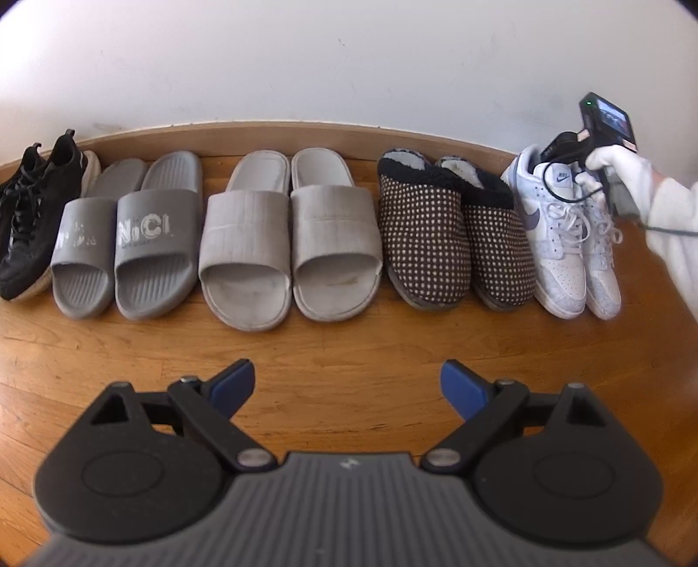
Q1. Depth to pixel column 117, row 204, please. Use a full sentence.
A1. Pixel column 117, row 204 sits 10.8in from the camera.

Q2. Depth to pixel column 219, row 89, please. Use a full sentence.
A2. Pixel column 219, row 89 sits 13.5in from the camera.

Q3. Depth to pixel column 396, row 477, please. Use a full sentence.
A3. Pixel column 396, row 477 sits 2.2in from the camera.

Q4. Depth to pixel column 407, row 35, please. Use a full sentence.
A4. Pixel column 407, row 35 sits 11.7in from the camera.

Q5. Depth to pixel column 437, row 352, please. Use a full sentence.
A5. Pixel column 437, row 352 sits 13.0in from the camera.

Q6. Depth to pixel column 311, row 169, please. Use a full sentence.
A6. Pixel column 311, row 169 sits 15.0in from the camera.

